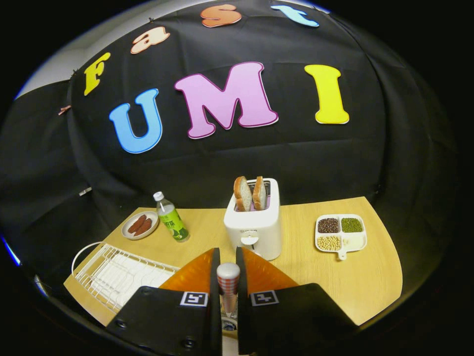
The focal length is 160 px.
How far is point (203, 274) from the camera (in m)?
0.093
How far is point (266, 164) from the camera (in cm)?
61.8
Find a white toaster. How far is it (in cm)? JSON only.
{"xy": [253, 226], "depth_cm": 31.0}
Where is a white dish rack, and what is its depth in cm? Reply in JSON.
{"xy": [117, 271], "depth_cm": 38.8}
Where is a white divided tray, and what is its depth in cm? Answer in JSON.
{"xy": [351, 239], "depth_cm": 32.1}
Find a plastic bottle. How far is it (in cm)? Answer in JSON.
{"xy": [167, 213], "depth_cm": 45.6}
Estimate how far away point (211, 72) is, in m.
0.470
